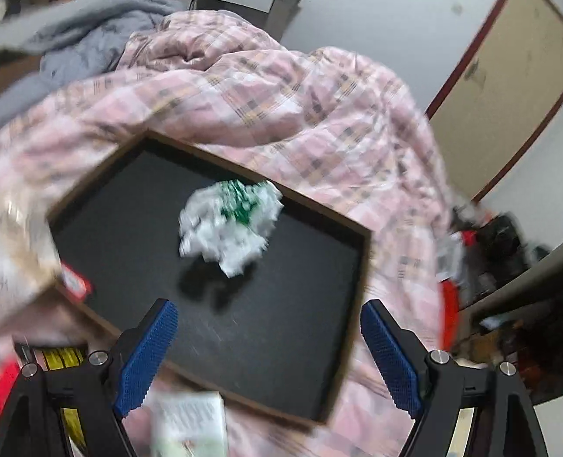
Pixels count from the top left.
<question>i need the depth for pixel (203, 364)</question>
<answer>Approx. 17.9 cm.</answer>
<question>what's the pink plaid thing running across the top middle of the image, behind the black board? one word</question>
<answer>blanket</answer>
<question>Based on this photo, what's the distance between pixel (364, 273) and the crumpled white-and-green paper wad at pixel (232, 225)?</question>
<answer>Approx. 13.2 cm.</answer>
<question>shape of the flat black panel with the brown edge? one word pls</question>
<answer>rectangular</answer>
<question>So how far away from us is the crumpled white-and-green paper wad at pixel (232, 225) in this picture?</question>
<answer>Approx. 20.3 cm.</answer>
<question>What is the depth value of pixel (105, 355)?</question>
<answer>Approx. 6.4 cm.</answer>
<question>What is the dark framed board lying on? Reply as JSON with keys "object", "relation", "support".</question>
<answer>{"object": "dark framed board", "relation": "on", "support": "pink plaid fabric"}</answer>
